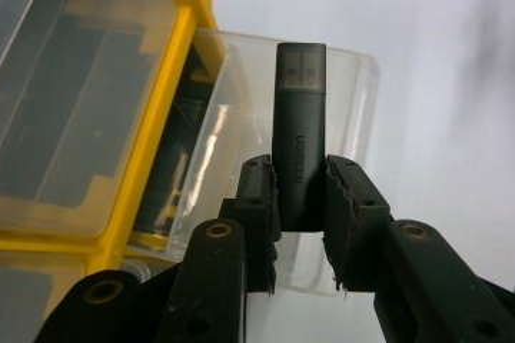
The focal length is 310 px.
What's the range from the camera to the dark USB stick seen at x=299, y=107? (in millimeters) The depth is 86 millimeters.
